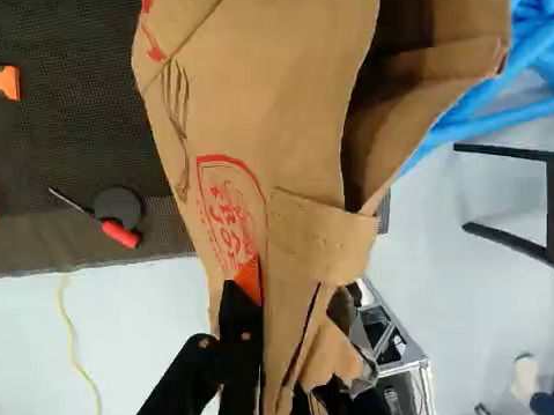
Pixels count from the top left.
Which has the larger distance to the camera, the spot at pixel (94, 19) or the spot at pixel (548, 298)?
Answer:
The spot at pixel (548, 298).
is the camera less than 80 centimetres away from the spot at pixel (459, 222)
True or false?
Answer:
False.
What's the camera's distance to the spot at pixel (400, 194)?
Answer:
Around 116.3 centimetres.
